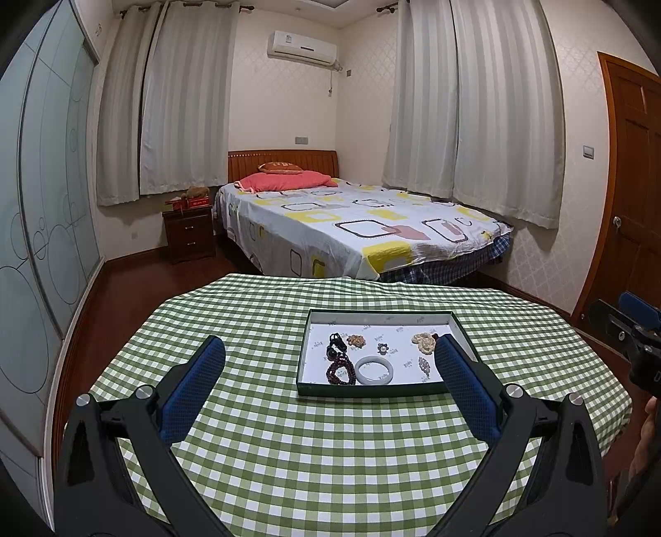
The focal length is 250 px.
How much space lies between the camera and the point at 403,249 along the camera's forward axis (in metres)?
0.874

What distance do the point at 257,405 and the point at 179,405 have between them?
0.333 meters

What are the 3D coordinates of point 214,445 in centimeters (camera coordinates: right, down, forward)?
(-16.5, 25.5, 26.7)

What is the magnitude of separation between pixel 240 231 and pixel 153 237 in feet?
3.836

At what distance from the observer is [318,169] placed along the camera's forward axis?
2936 millimetres

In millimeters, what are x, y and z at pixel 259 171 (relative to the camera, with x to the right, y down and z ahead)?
(-742, -991, 2461)

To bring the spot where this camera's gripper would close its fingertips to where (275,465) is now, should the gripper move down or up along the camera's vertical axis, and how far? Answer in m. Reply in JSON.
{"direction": "down", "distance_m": 0.228}

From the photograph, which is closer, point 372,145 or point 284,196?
point 284,196

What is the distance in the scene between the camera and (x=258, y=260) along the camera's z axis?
156.3cm

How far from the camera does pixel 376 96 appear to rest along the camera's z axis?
2287 millimetres

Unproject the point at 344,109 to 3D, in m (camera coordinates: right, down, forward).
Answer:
(0.173, -1.954, 2.733)

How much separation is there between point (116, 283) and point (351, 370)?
224.5cm

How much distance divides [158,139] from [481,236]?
8.821ft

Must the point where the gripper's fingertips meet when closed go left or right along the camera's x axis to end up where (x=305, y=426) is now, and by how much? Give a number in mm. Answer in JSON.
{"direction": "left", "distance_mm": 36}

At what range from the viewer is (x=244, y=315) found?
0.576 meters

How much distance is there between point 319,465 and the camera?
26.0cm

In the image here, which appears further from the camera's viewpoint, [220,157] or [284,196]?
[220,157]

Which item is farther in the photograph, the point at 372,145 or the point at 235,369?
the point at 372,145

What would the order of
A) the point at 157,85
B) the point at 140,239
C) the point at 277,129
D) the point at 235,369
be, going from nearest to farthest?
1. the point at 235,369
2. the point at 157,85
3. the point at 140,239
4. the point at 277,129

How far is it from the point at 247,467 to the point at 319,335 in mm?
316

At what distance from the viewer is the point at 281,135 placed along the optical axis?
2598 millimetres

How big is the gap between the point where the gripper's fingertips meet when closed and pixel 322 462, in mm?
263

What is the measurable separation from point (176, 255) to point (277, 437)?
7.162ft

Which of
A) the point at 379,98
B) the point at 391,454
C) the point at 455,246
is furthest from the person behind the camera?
the point at 379,98

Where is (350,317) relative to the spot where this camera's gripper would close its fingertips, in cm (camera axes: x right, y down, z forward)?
(4.3, 7.6, 42.3)

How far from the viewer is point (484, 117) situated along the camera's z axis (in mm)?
1401

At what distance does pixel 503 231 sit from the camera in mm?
1466
